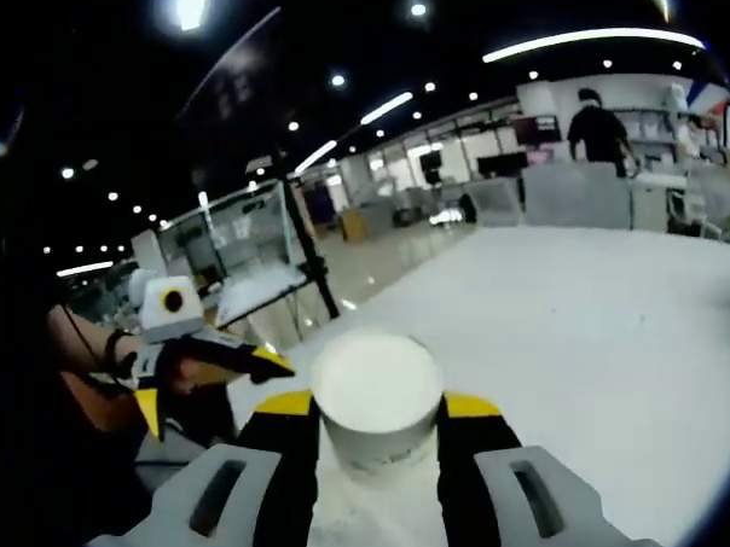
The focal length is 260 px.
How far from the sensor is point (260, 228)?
529.5cm

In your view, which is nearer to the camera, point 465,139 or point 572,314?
point 572,314

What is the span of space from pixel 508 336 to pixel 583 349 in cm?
14.8

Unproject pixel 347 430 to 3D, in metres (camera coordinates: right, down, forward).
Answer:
(-0.007, 0.057, 0.080)

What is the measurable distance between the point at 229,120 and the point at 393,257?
339.3cm

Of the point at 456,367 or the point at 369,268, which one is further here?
the point at 369,268

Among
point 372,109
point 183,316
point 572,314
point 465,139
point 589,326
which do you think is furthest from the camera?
point 465,139

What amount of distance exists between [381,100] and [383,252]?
288.2 cm

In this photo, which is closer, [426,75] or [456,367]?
[456,367]

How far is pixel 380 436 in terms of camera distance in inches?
3.09

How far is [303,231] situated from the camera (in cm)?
77.0

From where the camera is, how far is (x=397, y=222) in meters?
5.362

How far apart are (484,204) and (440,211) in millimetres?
3116

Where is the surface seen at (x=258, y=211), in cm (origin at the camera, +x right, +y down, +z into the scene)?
(-236.2, -136.4, 522.1)

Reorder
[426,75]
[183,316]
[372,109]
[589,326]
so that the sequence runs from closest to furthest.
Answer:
[183,316] → [589,326] → [426,75] → [372,109]

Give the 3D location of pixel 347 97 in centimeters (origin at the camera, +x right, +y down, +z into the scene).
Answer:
(-32.6, -300.1, 362.0)

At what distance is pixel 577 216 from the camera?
0.745 metres

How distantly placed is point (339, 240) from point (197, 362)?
5.763 m

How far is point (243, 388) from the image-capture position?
509 mm

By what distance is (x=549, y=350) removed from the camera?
1.078ft

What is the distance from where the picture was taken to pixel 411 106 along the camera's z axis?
482.2 centimetres

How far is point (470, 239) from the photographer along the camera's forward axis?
3.345 ft

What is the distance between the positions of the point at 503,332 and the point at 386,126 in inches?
234.22
